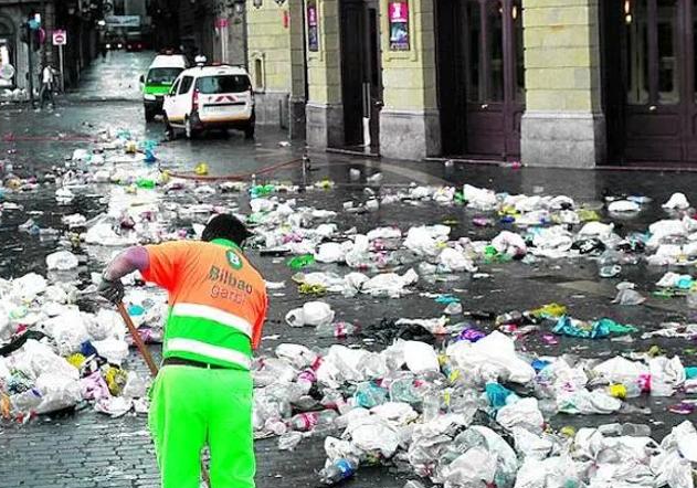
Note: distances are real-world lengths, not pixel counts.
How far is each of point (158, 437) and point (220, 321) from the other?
64 cm

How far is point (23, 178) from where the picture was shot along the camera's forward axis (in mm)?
27161

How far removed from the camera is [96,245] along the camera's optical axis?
18.2 meters

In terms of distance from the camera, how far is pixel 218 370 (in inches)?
277

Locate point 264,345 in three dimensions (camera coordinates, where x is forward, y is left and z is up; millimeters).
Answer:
(12347, 669, -804)

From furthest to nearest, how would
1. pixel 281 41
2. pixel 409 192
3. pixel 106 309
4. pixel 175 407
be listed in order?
pixel 281 41 → pixel 409 192 → pixel 106 309 → pixel 175 407

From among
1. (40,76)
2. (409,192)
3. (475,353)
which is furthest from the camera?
(40,76)

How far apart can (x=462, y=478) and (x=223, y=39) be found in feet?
185

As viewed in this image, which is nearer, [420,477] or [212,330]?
[212,330]

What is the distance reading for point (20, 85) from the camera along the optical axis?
69.6 metres

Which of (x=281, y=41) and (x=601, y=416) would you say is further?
(x=281, y=41)

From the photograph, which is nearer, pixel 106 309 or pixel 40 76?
pixel 106 309

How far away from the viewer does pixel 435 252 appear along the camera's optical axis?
16.6m

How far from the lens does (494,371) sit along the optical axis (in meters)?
10.5

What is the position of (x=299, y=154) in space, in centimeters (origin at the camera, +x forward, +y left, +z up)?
(3147, 99, 183)

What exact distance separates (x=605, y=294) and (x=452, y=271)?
6.51 feet

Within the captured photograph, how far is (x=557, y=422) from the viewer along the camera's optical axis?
9730 millimetres

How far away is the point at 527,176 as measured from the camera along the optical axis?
24.7 m

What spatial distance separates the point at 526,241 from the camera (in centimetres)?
1726

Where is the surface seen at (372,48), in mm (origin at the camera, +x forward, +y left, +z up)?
(32185, -505, 4077)

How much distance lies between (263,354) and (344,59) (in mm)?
21280

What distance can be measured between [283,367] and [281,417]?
93cm

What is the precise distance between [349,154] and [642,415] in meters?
20.8
